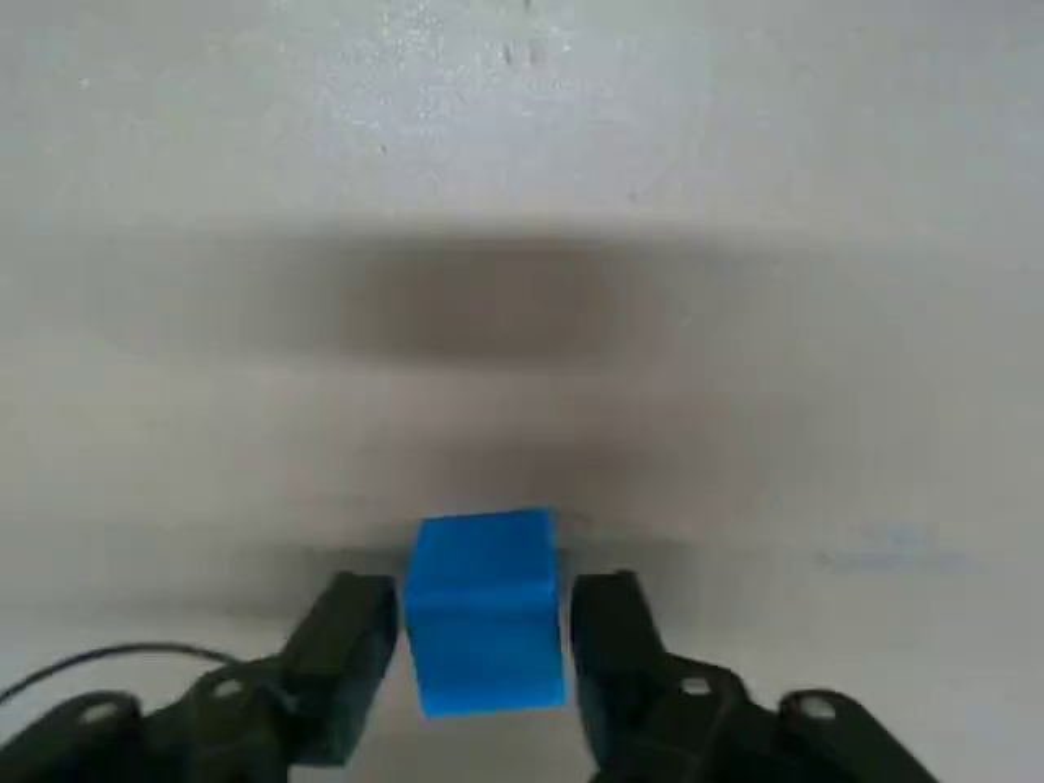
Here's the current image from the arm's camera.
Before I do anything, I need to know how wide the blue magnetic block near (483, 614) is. About 0.033 m across.
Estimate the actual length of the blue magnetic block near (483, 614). Somewhere around 0.046 m.
